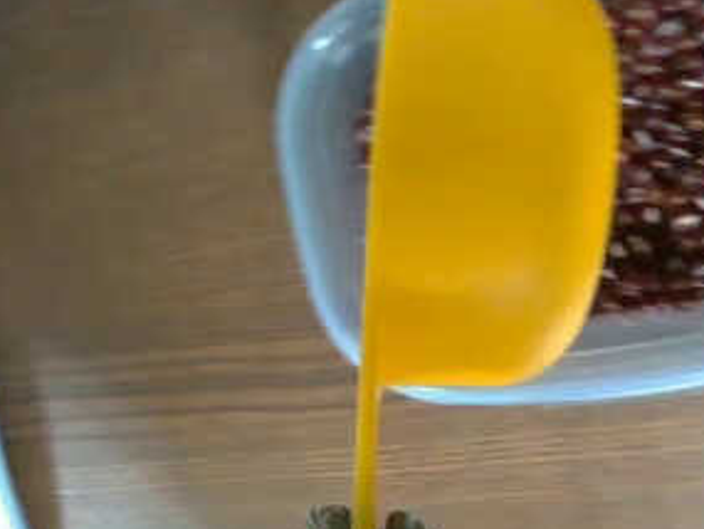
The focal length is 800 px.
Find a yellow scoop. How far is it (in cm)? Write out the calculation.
Pixel: (497, 107)
Endpoints: (367, 240), (601, 258)
Span in pixels = √((601 - 367)² + (258 - 240)²) = 235 px
Real span ≈ 3.1 cm
Depth = focal length · real span / span in pixels = 800 · 3.1 / 235 = 10.6 cm
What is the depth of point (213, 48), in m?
0.308
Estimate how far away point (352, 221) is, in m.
0.234
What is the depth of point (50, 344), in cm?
35.1
